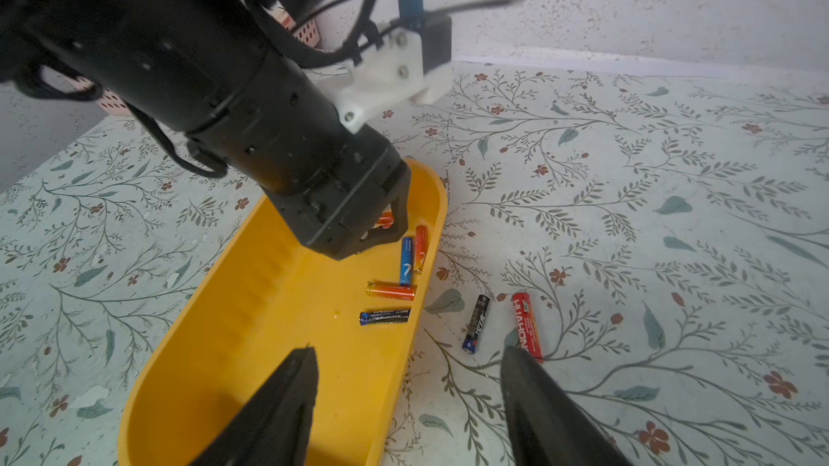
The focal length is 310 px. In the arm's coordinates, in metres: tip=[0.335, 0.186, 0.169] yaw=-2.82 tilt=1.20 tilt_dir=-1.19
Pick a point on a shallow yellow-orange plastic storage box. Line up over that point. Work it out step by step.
Shallow yellow-orange plastic storage box: at (256, 351)
Where the gripper would land: (447, 436)
Offset right in the picture ≈ -0.155 m
Offset up in the picture ≈ 0.055 m
Picture right, in the arm's axes = (cos(yaw), sin(yaw)) = (cos(-2.82), sin(-2.82)) = (-0.949, -0.316)
Picture up, in the arm's axes = (-sin(yaw), cos(yaw)) = (0.316, -0.949)
Move = offset right × picture right + offset up × picture up = -0.155 × (-0.949, -0.316) + 0.055 × (0.316, -0.949) = (0.164, -0.003) m
Target = tip + move = (0.335, 0.186) + (0.164, -0.003) = (0.499, 0.183) m
Length of the move = √(0.164² + (-0.003)²) = 0.164 m
Lined up already (within 0.02 m)? 0.164 ≥ 0.02, so no
